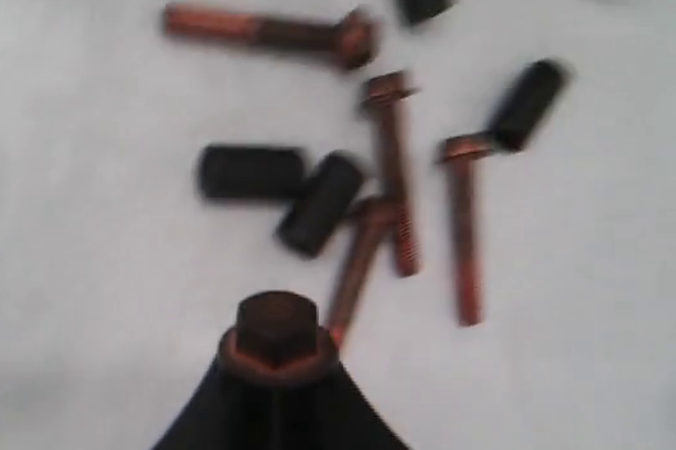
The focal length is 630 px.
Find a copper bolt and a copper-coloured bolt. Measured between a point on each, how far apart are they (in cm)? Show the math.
Copper bolt: pixel (464, 149), depth: about 21.3 cm
Copper-coloured bolt: pixel (348, 41), depth: about 18.5 cm
Gap in the image plane: about 5.1 cm
Depth gap = 21.3 - 18.5 = 2.8 cm
Straight-line distance = sqrt(gap in the image plane^2 + depth gap^2) = sqrt(5.1^2 + 2.8^2) = 5.8 cm
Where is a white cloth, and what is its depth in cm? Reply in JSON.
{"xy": [54, 284], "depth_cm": 18.0}
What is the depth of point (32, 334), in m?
0.179
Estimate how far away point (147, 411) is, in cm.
19.3
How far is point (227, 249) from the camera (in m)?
0.198
